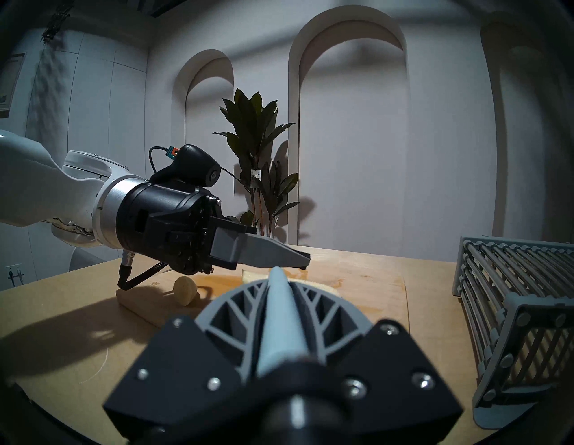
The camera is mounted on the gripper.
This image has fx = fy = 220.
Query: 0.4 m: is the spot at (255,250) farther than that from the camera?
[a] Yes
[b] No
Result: b
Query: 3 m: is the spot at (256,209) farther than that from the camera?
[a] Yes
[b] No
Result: b
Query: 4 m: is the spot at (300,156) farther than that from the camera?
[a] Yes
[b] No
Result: b
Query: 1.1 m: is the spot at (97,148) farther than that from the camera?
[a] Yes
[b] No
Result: a
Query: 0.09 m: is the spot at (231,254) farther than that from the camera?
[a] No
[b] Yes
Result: b
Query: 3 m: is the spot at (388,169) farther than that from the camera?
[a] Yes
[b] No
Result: b
